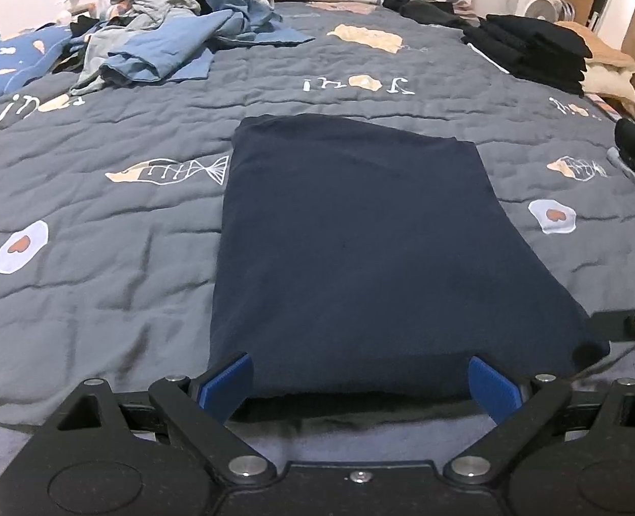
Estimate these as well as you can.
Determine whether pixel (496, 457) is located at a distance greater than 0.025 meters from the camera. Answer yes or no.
yes

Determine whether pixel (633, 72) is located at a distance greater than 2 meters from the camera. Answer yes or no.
no

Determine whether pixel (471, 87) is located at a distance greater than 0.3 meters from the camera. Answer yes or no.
yes

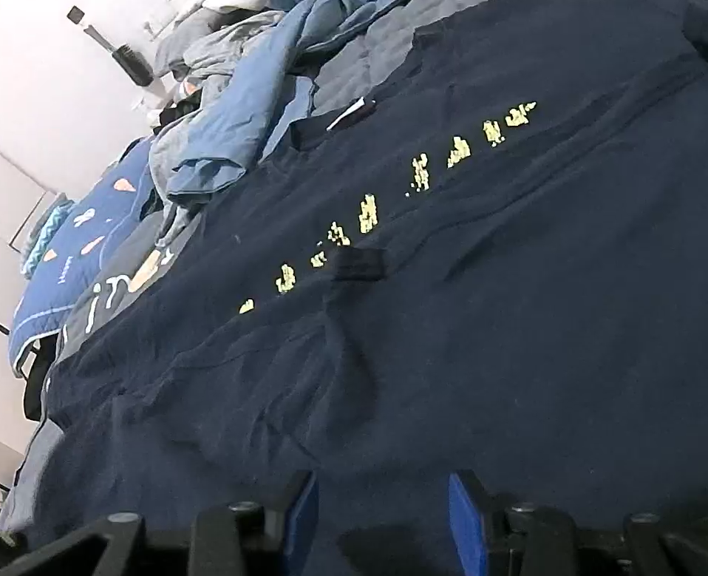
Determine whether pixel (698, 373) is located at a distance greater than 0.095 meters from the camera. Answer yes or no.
yes

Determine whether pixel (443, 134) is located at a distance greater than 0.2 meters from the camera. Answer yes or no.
yes

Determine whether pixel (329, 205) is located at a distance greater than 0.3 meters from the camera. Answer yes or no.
yes

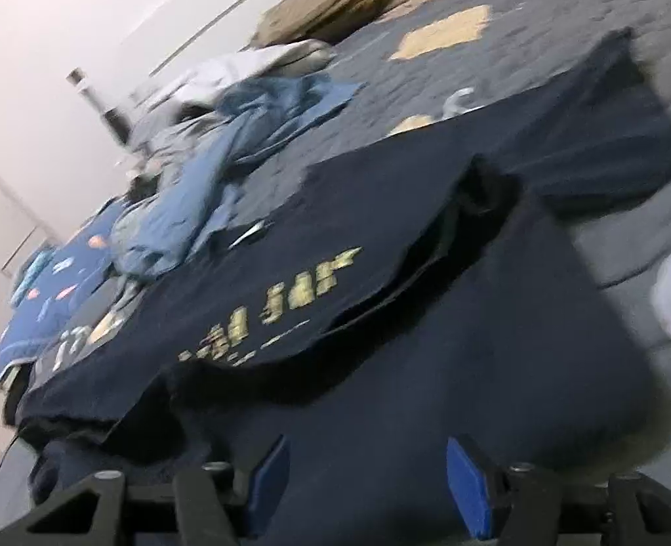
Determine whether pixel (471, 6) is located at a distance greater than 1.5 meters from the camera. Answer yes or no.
no

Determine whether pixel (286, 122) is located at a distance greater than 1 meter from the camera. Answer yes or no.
no

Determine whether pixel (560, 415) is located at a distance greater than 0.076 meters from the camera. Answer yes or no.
yes

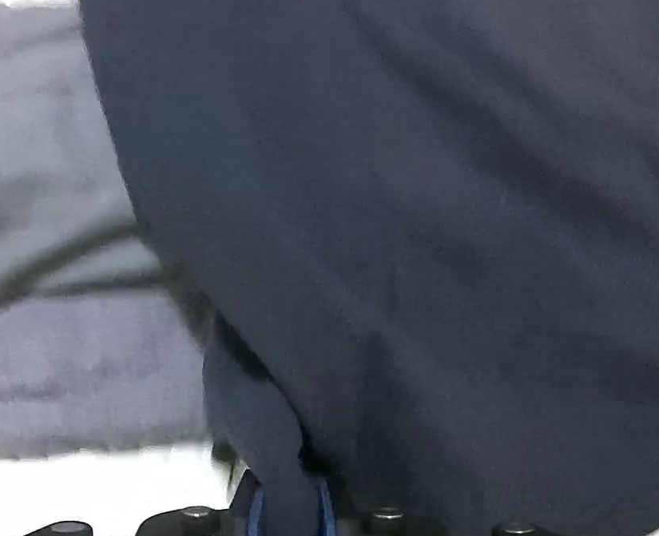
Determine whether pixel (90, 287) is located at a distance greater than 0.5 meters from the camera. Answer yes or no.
no

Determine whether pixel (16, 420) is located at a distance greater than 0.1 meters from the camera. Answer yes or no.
yes

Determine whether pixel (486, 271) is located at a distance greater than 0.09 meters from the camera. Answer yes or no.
yes

